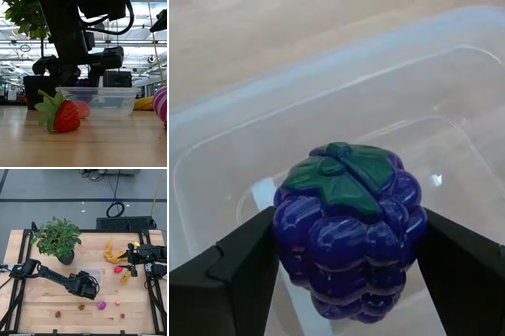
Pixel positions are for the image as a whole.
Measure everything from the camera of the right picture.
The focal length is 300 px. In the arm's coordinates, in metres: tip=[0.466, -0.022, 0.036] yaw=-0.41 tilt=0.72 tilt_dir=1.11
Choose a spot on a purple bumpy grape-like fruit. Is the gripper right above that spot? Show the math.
Purple bumpy grape-like fruit: pixel (349, 229)
Where the gripper would land: (351, 223)
Gap right in the picture ~ -0.005 m
Gap up in the picture ~ -0.008 m
Picture right, in the arm's axes = (cos(yaw), sin(yaw)) = (cos(-0.41), sin(-0.41)) = (0.917, -0.399)
Picture up, in the arm's axes = (-sin(yaw), cos(yaw)) = (0.399, 0.917)
Move = gap right * picture right + gap up * picture up = -0.005 * (0.917, -0.399) + (-0.008) * (0.399, 0.917) = (-0.008, -0.005) m
New position = tip + move = (0.466, -0.022) + (-0.008, -0.005) = (0.458, -0.027) m
Distance to move = sqrt((-0.008)**2 + (-0.005)**2) = 0.009 m
Lined up (within 0.02 m)? 0.009 < 0.02, so yes
